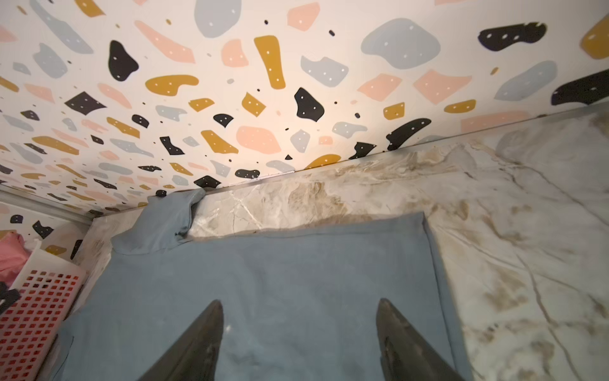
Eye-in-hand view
Does the TCP fall short of the cloth seen at (299, 286) after 0.05 m along its heading?
Options: No | Yes
Yes
